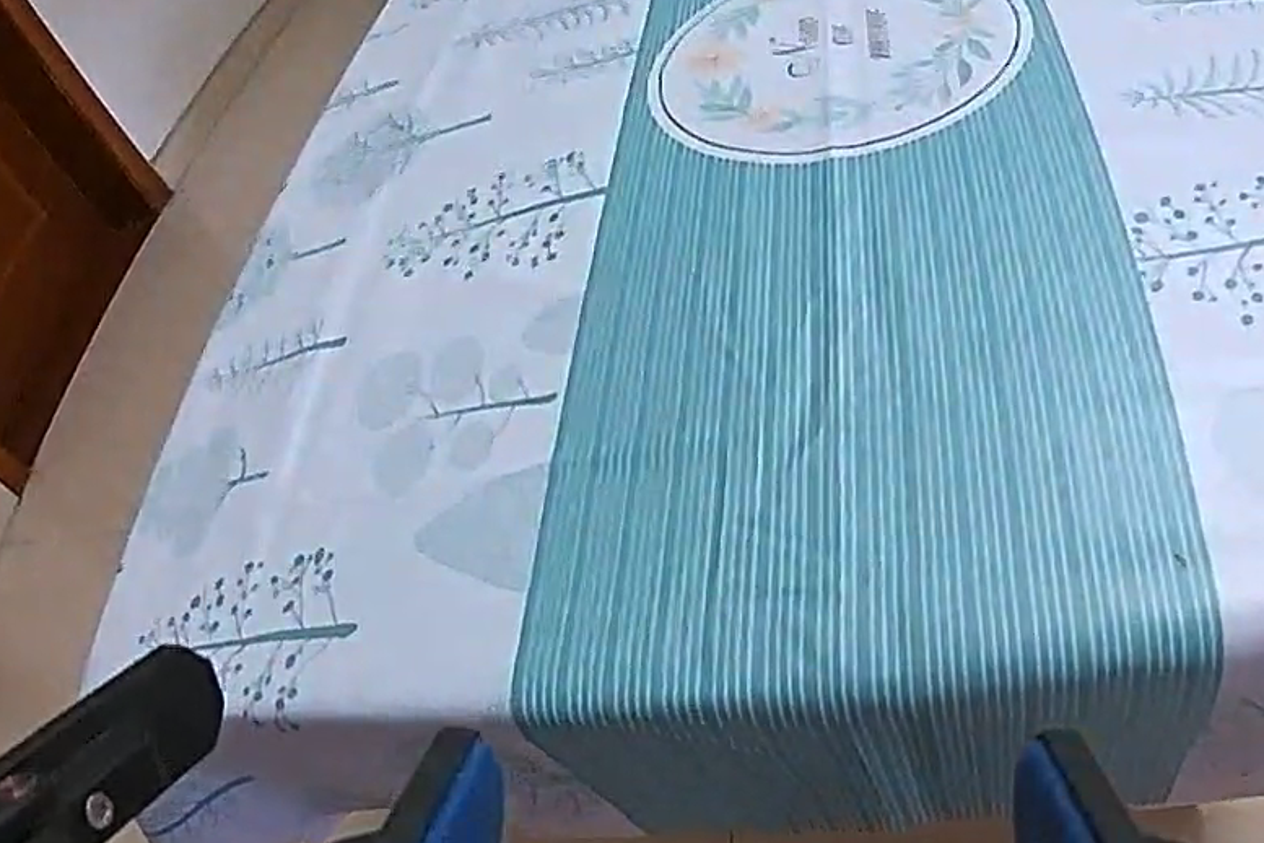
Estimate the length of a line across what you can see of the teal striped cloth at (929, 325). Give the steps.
Actual size: about 22.3 cm
Edge pixels: (571, 360), (1145, 305)
Size in the image = sqrt((1145 - 571)^2 + (360 - 305)^2) = 577 px
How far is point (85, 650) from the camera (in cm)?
130.9
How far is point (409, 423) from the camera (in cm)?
40.2
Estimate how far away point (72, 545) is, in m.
1.458
